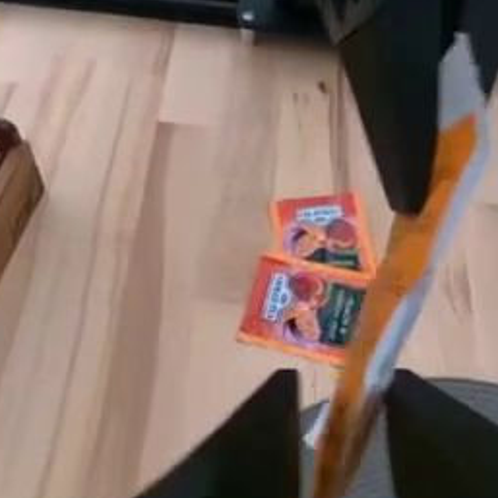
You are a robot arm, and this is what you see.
**Let me know the depth of the orange tea packet near (318,221).
A: 217 millimeters B: 444 millimeters**
B

**is the orange tea packet near (318,221) over 30 millimeters wide
A: Yes B: No**
A

